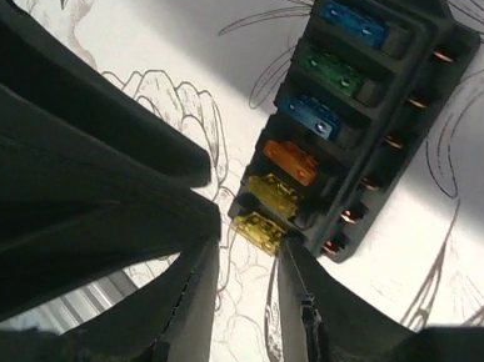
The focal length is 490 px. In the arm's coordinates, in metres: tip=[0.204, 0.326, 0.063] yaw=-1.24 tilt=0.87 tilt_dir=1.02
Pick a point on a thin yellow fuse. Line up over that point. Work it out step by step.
Thin yellow fuse: at (270, 191)
Going straight down, the gripper lands at: (280, 227)
Error right in the image ≈ -0.002 m
Error up in the image ≈ 0.012 m
Image right, in the arm's axes = (cos(yaw), sin(yaw)) = (cos(-1.24), sin(-1.24)) = (0.325, -0.946)
Image up, in the arm's axes = (-sin(yaw), cos(yaw)) = (0.946, 0.325)
Move = error right × image right + error up × image up = -0.002 × (0.325, -0.946) + 0.012 × (0.946, 0.325) = (0.011, 0.006) m
Goal = tip + move = (0.204, 0.326) + (0.011, 0.006) = (0.215, 0.332) m
Distance to move = √(0.011² + 0.006²) = 0.013 m
Lined up before the move (within 0.02 m)? 0.013 < 0.02, so yes
